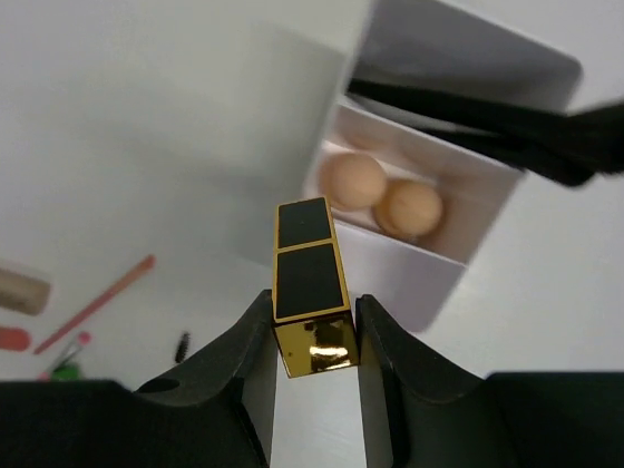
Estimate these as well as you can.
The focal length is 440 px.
1. Can you tell how far the spot at pixel [623, 266] is from the camera? Use a full sentence.
The spot at pixel [623, 266] has a depth from the camera of 32.7 cm.
2. How far does the spot at pixel [324, 327] sit from the spot at pixel [623, 266]? Reply in plain English.
Straight-line distance, the spot at pixel [623, 266] to the spot at pixel [324, 327]: 31.3 cm.
3. Under 68 cm from the camera, the spot at pixel [119, 137]?
yep
4. From where the camera sits, does the spot at pixel [118, 252] lie nearer than the spot at pixel [604, 171]?
nope
5. Report the depth value at the spot at pixel [483, 372]. Use a full sentence.
The distance from the camera to the spot at pixel [483, 372] is 32.7 cm.
6. how far the spot at pixel [118, 252] from the spot at pixel [604, 171]
Use a full sentence.
The direct distance between the spot at pixel [118, 252] and the spot at pixel [604, 171] works out to 28.2 cm.
7. Between the spot at pixel [236, 98] and the spot at pixel [324, 327], which is nearer the lens? Use a full sentence.
Of the spot at pixel [236, 98] and the spot at pixel [324, 327], the one nearer the lens is the spot at pixel [324, 327].
